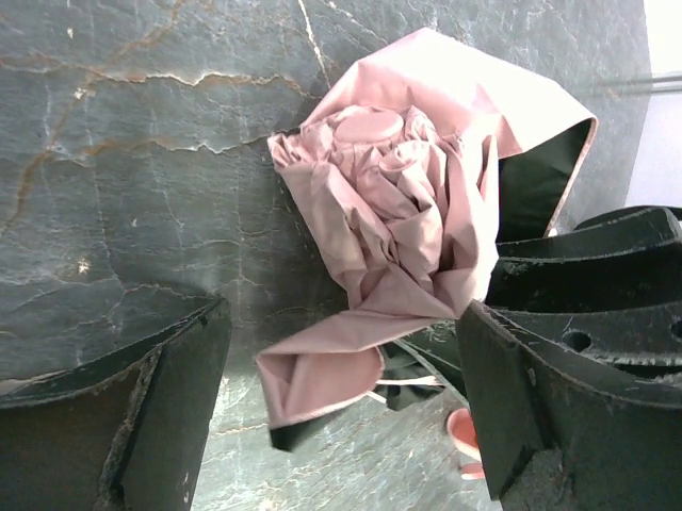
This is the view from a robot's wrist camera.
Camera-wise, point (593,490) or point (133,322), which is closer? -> That's point (593,490).
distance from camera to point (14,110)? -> That's 3.9 in.
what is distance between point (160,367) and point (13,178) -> Roughly 2.4 in.
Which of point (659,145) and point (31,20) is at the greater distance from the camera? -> That would be point (659,145).
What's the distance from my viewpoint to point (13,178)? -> Estimated at 4.0 in.
